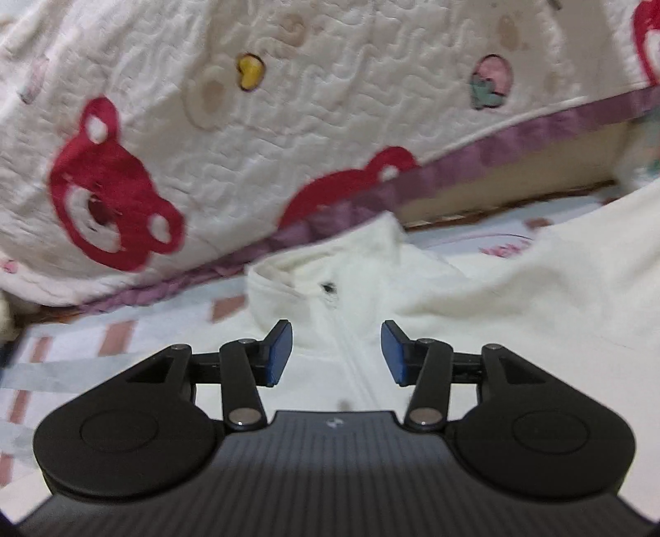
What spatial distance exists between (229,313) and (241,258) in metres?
0.091

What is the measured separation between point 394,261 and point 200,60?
0.306 meters

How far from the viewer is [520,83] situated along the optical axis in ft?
0.996

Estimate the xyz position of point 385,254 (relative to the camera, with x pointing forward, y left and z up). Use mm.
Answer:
(314, -53, 3)

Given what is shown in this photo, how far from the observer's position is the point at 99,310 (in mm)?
402

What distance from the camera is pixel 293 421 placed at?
6.1 cm

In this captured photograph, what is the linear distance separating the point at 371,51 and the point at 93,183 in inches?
15.36

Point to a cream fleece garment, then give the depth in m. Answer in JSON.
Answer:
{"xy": [412, 297], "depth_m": 0.279}

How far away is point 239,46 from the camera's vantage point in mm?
269

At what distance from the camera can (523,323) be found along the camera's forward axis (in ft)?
0.759

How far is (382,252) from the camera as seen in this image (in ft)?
1.038

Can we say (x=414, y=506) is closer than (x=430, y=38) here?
Yes

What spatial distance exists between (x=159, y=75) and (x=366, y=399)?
392 mm

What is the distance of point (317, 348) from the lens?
10.72 inches

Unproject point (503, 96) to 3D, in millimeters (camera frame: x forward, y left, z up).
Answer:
(315, -218, 206)

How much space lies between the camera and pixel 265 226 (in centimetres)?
39.2

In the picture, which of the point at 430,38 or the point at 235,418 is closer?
the point at 235,418

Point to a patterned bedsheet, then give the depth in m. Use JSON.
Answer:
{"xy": [123, 334], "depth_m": 0.351}

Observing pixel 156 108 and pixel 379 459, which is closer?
pixel 379 459
